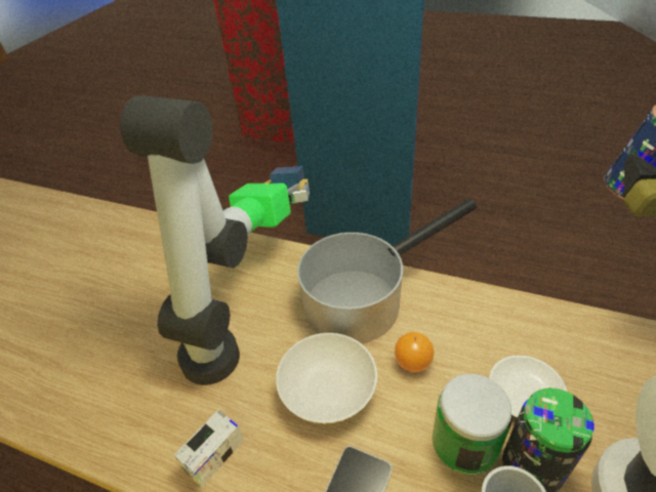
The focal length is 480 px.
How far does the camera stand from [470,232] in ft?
7.619

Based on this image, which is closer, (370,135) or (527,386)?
(527,386)

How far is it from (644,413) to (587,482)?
6.26 inches

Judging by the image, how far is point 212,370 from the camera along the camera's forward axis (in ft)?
2.389

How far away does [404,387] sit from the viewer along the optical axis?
2.373 ft

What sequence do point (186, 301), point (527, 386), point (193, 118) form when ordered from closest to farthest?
point (193, 118) → point (186, 301) → point (527, 386)

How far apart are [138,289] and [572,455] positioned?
74.3cm

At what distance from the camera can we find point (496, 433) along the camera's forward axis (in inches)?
21.91

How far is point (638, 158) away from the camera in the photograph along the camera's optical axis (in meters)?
0.617

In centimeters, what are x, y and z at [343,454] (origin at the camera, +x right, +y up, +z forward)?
(2.1, -28.0, 64.9)

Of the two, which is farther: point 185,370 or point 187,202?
point 185,370

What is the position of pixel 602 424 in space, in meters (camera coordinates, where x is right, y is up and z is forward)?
(0.376, -0.245, 0.663)

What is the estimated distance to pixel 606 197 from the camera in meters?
2.442

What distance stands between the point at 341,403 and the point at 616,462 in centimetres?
35.4

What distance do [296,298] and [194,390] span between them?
23.1 centimetres

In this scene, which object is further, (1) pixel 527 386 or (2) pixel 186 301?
(1) pixel 527 386

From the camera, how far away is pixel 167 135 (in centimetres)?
53.5

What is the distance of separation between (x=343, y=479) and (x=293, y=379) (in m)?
0.162

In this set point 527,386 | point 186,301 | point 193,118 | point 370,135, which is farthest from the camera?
point 370,135

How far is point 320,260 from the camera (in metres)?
0.857

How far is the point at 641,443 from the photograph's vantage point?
20.11 inches

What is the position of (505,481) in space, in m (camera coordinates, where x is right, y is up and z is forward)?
(0.197, -0.260, 0.535)

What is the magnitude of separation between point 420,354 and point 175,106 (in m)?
0.469
